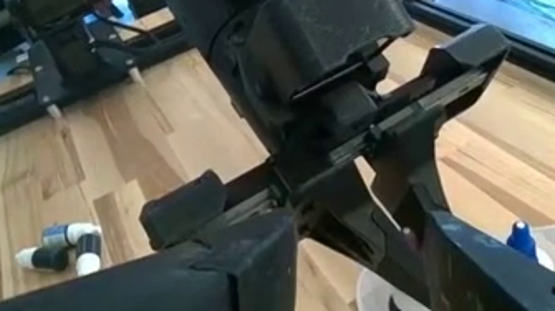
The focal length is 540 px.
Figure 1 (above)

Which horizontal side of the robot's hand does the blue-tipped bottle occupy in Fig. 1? Right.
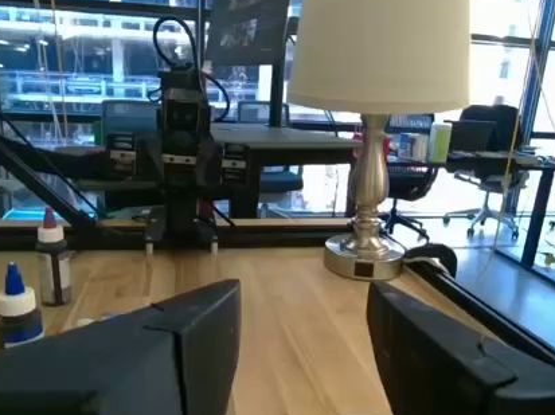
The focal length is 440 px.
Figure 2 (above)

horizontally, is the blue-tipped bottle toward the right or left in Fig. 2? Left.
